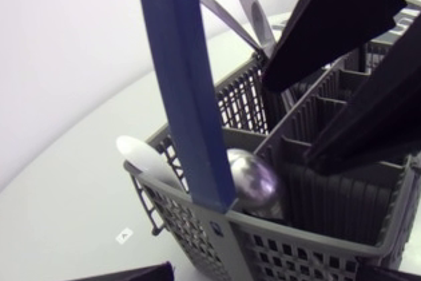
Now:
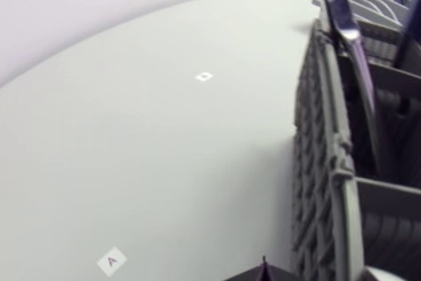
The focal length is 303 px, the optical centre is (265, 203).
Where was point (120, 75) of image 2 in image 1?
[131, 124]
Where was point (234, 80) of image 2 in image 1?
hidden
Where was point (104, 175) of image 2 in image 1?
[122, 189]
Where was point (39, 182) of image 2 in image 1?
[80, 202]
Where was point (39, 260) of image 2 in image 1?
[80, 245]
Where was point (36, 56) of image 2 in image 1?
[68, 123]
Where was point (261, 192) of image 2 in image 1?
hidden
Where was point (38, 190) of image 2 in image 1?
[79, 207]
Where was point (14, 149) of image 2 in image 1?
[61, 187]
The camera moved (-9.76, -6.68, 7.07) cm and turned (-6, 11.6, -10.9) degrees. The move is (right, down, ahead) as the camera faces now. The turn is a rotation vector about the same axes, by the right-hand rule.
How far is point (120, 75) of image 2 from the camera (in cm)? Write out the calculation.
In image 1: (131, 124)
Lens distortion: too large to triangulate
Depth: about 31.5 cm
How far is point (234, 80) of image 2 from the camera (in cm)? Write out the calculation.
In image 1: hidden, so can't triangulate
Depth: about 32.3 cm
